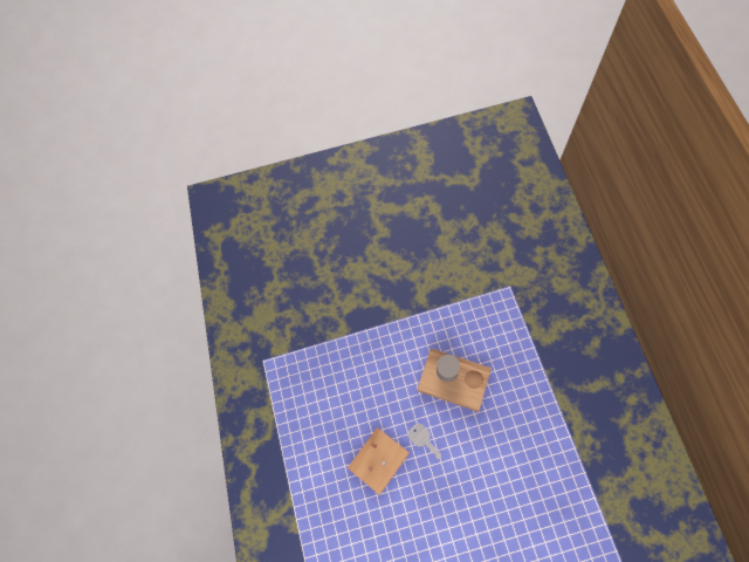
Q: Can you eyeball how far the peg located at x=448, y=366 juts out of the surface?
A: 3.4 cm
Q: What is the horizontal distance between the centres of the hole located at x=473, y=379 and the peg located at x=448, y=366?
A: 3.8 cm
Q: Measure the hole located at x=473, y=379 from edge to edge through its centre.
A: 2.5 cm
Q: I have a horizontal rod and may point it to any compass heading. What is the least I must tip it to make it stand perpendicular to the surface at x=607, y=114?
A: 0°
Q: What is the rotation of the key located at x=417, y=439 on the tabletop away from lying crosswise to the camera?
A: 47°
